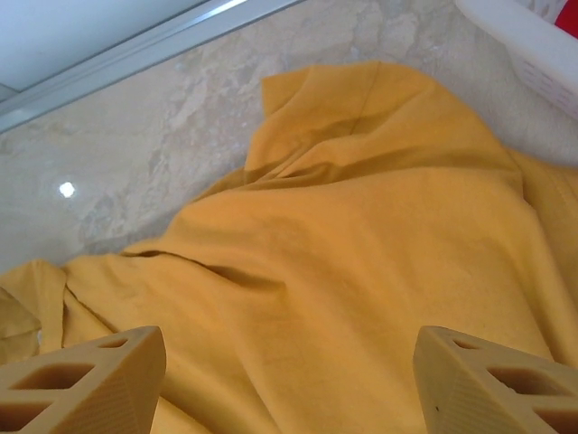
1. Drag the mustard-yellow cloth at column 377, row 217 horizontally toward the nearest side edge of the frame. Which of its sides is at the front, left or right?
right
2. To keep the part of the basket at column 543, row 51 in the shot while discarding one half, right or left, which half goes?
left
